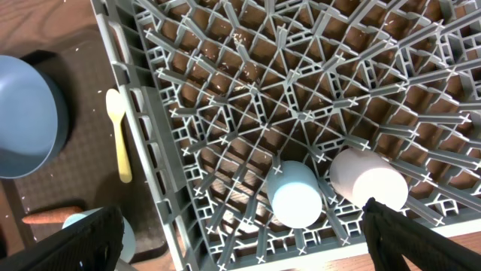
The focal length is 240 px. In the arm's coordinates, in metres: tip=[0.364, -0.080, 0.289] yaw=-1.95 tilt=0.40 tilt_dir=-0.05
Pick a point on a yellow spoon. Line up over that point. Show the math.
Yellow spoon: pixel (116, 104)
Where the gripper would land: (264, 147)
Error right in the image ≈ -0.249 m
Error up in the image ≈ 0.070 m
Image right, in the arm's axes = (cos(yaw), sin(yaw)) = (cos(-1.95), sin(-1.95)) = (-0.370, -0.929)
Image up, in the arm's axes = (-sin(yaw), cos(yaw)) = (0.929, -0.370)
Move = error right × image right + error up × image up = -0.249 × (-0.370, -0.929) + 0.070 × (0.929, -0.370) = (0.157, 0.205) m
Goal = tip + move = (0.364, -0.080) + (0.157, 0.205) = (0.521, 0.125) m
Distance to move = √(0.157² + 0.205²) = 0.258 m
Lined up to begin with (within 0.02 m)? 0.258 ≥ 0.02, so no
